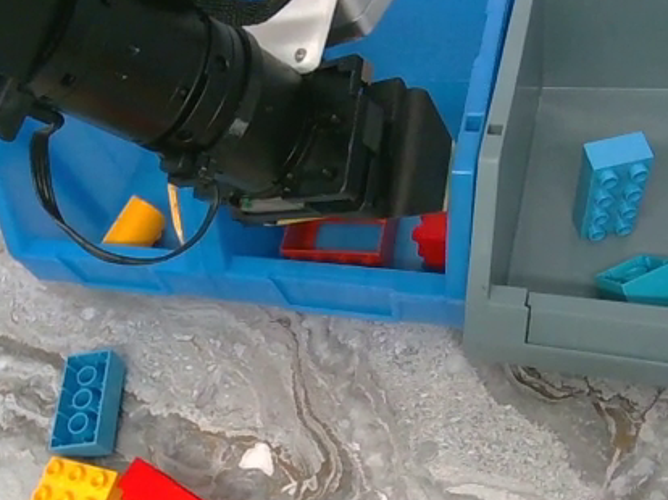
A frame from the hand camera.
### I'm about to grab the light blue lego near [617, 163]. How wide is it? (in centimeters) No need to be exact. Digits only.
3

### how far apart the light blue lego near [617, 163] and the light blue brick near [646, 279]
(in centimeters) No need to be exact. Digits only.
6

